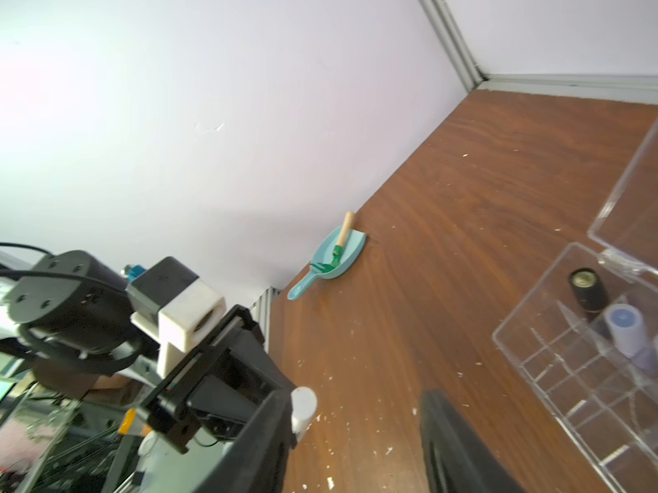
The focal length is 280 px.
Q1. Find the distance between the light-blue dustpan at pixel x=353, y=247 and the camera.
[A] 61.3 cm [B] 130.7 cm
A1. A

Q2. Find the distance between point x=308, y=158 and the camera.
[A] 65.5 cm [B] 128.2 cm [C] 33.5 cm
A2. A

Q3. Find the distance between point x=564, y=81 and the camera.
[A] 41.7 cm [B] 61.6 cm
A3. A

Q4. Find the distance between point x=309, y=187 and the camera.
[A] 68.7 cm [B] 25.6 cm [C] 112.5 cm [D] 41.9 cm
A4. A

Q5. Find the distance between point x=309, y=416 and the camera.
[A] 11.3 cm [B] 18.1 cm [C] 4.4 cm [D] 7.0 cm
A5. B

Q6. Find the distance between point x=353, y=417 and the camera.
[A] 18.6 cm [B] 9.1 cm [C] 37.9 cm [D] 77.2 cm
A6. C

